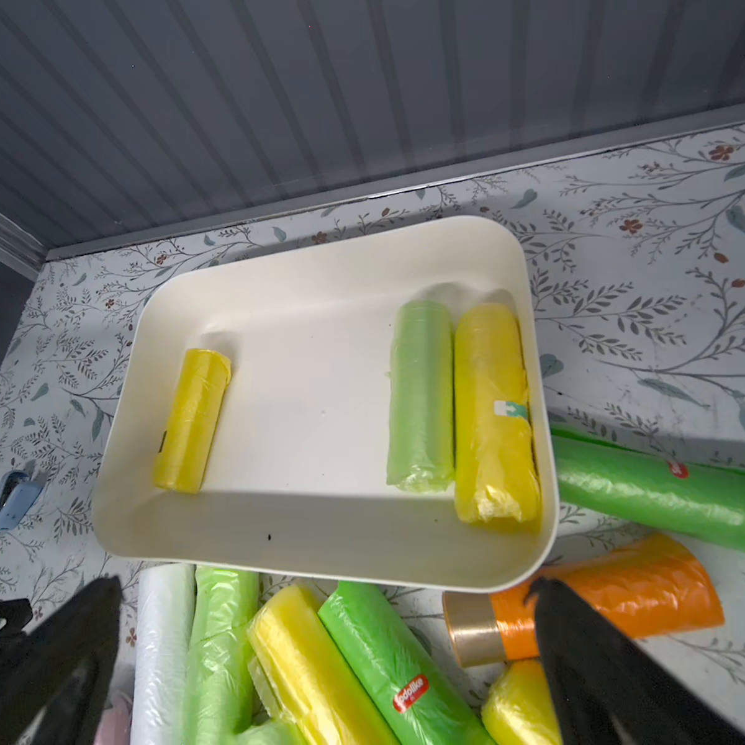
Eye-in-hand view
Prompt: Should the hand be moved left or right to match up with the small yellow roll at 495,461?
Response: Right

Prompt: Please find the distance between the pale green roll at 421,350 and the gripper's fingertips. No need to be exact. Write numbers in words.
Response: Two hundred sixty millimetres

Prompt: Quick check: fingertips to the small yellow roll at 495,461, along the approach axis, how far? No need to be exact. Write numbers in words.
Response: One hundred sixty-five millimetres

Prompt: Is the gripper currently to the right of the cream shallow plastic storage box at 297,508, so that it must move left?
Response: Yes

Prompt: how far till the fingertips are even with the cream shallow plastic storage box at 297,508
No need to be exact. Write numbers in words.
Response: Two hundred sixteen millimetres

